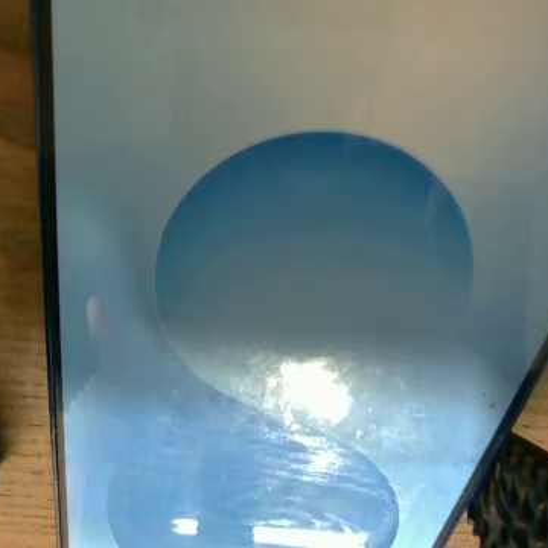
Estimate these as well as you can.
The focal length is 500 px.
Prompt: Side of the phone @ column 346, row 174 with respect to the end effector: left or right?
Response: right

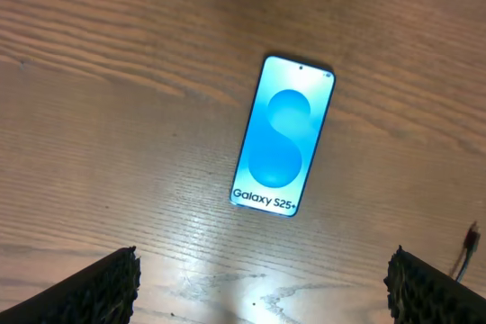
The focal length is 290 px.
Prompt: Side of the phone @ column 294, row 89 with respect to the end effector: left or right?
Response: right

